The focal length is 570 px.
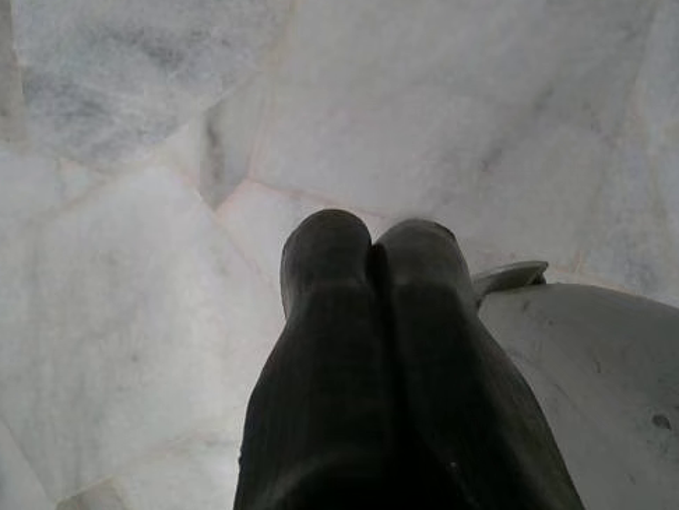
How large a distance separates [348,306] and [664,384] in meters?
0.11

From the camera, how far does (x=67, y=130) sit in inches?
25.73

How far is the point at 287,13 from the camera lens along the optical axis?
0.62 m

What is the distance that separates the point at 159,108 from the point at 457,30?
34.5 cm

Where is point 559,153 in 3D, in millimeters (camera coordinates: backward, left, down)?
(-616, -239, -111)

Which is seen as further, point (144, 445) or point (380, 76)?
point (144, 445)

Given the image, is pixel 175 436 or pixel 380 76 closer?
pixel 380 76

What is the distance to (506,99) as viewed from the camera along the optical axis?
2.014ft

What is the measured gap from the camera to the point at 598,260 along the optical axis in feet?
2.05

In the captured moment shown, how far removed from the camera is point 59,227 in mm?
668

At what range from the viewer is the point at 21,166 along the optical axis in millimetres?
664

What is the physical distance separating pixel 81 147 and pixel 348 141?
0.31 m

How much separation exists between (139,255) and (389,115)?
1.085ft

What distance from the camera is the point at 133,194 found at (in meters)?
0.66

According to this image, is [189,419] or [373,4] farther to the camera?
[189,419]

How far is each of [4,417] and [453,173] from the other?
62.0 cm

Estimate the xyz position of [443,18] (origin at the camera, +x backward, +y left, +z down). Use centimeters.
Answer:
(-60.9, -11.3, -25.7)

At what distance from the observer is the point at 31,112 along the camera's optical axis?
65.5 centimetres

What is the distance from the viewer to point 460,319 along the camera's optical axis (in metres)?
0.07

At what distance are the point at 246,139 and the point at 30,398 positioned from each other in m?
0.42

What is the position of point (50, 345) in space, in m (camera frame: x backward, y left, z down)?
(-0.687, 0.351, 0.111)
